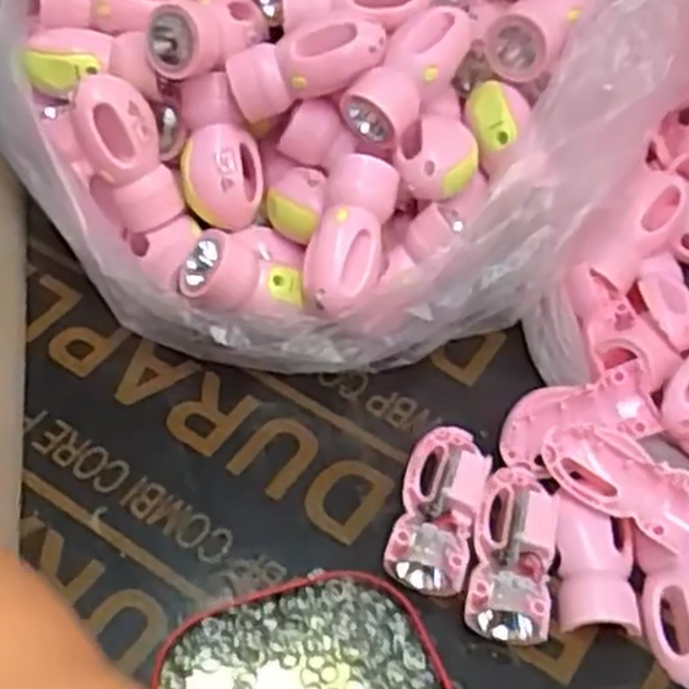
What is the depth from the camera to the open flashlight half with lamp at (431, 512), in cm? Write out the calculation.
Opposite edges: (460, 429), (418, 594)
Actual span parallel to the image plane ~ 6.7 cm
Apparent span = sqrt((460 - 418)**2 + (594 - 429)**2) = 170 px
Focal length ~ 930 px
Depth = focal length * actual span / apparent span = 930 * 6.7 / 170 = 36.7 cm
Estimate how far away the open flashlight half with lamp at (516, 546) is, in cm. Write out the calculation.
Opposite edges: (523, 468), (504, 644)
Actual span parallel to the image plane ~ 6.8 cm
Apparent span = sqrt((523 - 504)**2 + (644 - 468)**2) = 177 px
Depth = focal length * actual span / apparent span = 930 * 6.8 / 177 = 35.7 cm
